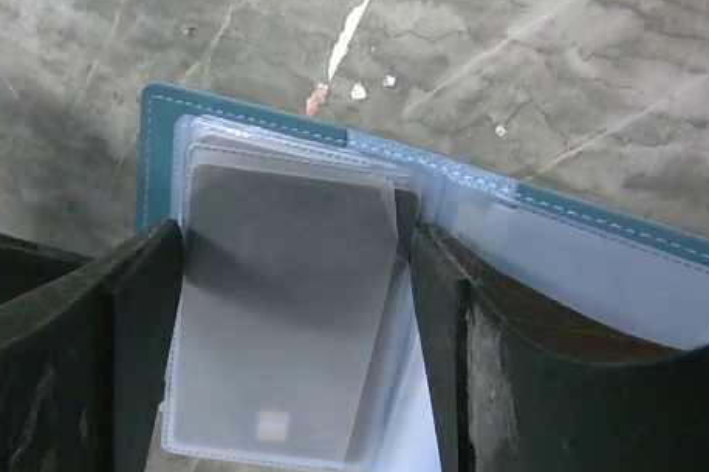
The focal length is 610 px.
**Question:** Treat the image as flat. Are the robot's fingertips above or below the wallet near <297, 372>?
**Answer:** above

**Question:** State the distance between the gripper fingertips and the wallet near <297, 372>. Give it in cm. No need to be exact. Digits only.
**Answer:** 4

